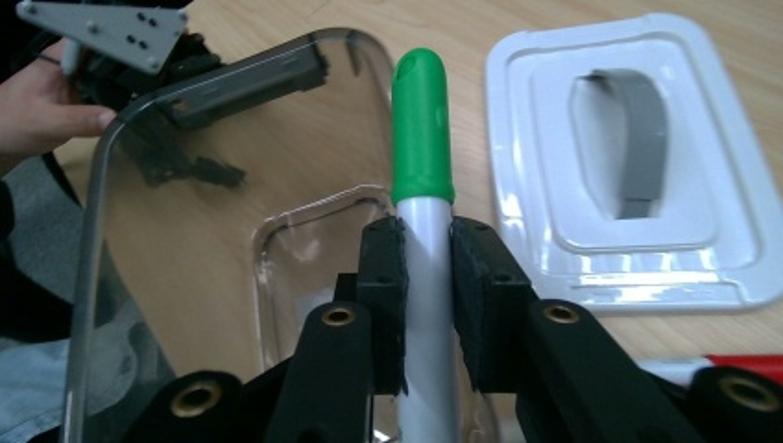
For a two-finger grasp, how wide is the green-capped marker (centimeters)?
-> 1.7 cm
